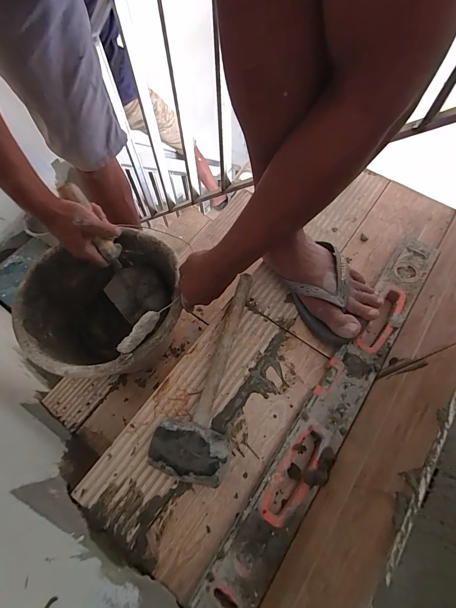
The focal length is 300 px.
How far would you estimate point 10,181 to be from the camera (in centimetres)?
40.8

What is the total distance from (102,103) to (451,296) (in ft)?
2.095

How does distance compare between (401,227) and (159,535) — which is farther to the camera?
(401,227)

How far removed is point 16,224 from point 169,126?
126.8 cm

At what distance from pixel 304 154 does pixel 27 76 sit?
482mm

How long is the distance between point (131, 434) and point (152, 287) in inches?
10.64

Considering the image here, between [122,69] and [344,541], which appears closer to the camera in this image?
[344,541]

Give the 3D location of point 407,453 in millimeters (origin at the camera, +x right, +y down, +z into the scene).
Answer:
(136, 113, 227)

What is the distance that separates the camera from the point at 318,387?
40.6cm

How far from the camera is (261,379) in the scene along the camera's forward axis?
425 millimetres

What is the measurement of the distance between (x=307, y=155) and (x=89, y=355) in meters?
0.554

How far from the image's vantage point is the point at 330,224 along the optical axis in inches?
21.79

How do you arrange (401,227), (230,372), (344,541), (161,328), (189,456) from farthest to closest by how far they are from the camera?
(401,227), (161,328), (230,372), (189,456), (344,541)

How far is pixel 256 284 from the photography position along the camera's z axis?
1.609 ft

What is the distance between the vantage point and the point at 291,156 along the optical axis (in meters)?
0.292

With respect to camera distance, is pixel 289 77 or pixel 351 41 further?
pixel 289 77

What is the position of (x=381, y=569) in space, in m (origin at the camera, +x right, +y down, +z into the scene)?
(0.092, 0.159, 0.180)

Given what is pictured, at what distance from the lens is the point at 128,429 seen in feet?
1.319

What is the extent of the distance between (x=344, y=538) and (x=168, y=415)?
0.807 feet

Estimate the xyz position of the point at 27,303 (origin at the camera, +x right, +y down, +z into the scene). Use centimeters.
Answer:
(-35.1, 0.0, 52.3)

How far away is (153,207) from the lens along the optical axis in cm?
133.4

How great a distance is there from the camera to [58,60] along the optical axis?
0.463m

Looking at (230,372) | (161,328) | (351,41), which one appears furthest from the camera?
(161,328)
